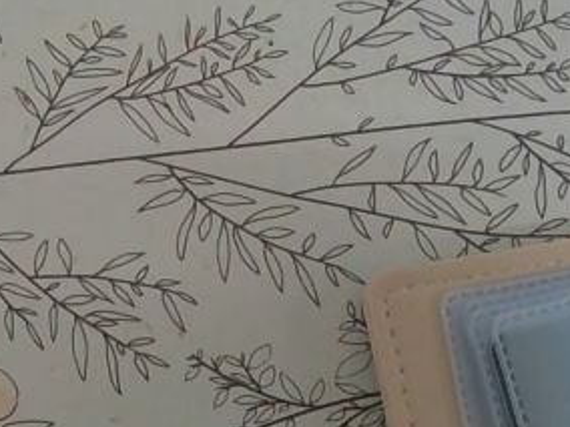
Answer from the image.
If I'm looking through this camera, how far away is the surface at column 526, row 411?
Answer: roughly 0.135 m
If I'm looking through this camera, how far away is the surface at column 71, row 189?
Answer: roughly 0.137 m
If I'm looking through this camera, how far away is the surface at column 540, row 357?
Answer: roughly 0.136 m
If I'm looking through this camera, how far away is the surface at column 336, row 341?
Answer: roughly 0.137 m
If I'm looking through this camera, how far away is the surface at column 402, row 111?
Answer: roughly 0.143 m
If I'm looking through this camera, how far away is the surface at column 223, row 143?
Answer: roughly 0.140 m
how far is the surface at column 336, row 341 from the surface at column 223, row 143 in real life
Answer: roughly 0.039 m
